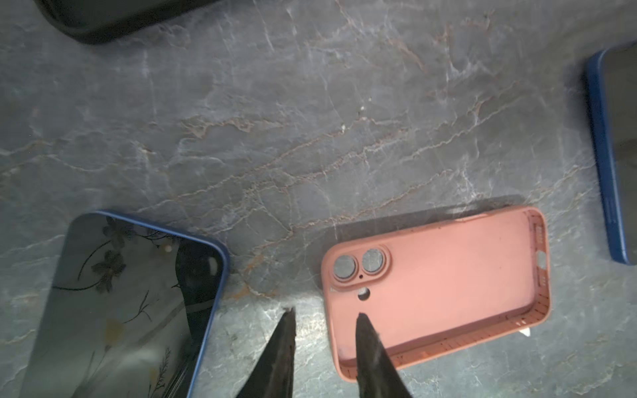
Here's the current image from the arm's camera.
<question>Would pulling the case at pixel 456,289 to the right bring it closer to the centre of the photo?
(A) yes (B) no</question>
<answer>B</answer>
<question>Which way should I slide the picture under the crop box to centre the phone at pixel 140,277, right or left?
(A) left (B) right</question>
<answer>B</answer>
